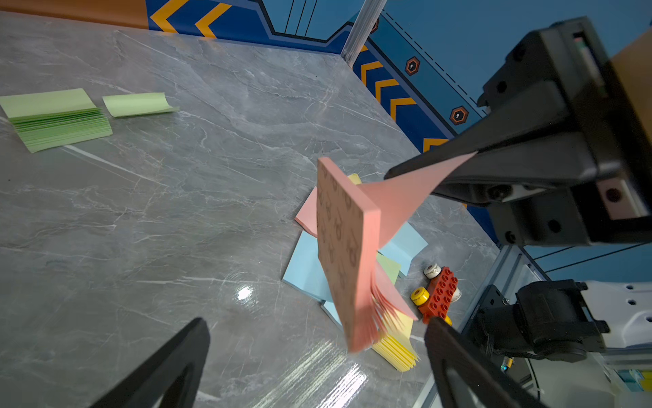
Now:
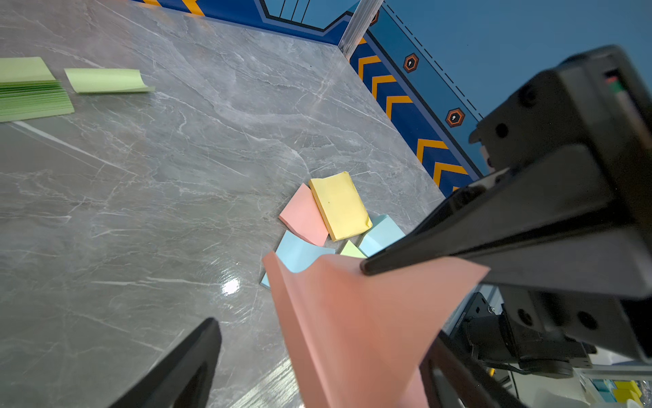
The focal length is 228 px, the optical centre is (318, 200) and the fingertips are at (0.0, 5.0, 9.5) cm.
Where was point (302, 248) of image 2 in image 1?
[317, 247]
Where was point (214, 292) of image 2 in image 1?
[241, 288]
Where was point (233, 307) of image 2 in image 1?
[259, 302]
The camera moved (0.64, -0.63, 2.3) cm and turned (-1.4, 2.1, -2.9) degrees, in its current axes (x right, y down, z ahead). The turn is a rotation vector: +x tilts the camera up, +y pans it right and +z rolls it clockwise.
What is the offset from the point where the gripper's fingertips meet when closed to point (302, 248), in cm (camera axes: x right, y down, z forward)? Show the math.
In image 1: (317, 247)
Lens distortion: small
With the camera's turn undone = (317, 247) rotated by (1.4, -2.1, 2.9) degrees = (306, 241)
Shift in y = 241 − 248 = -7 px, too small to triangulate
Depth ≈ 31.6 cm
Right of the camera ≈ -2.3 cm
Down from the camera ≈ 6.3 cm
Offset = (right, down, depth) − fingertips = (-2.3, 6.3, 31.6) − (0.0, 5.0, 9.5) = (-2.3, 1.3, 22.1) cm
Between the fingers? no
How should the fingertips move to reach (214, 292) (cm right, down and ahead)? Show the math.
In image 1: (241, 288)
Lens distortion: small
With the camera's turn undone = (241, 288) rotated by (1.4, -2.1, 2.9) degrees = (228, 279)
Shift in x = 228 − 214 = 14 px
Pixels from centre = 228 − 318 = -90 px
Depth = (focal length × move right − pixels from centre × move ahead) ÷ shift = (228 × 0.64 − (-90) × 2.3) ÷ 14 = (145.92 − (-207)) ÷ 14 = 352.92 ÷ 14 = 25.2 cm
Right of the camera ≈ -11.5 cm
Down from the camera ≈ 9.5 cm
Offset = (right, down, depth) − fingertips = (-11.5, 9.5, 25.2) − (0.0, 5.0, 9.5) = (-11.5, 4.5, 15.7) cm
Between the fingers? no
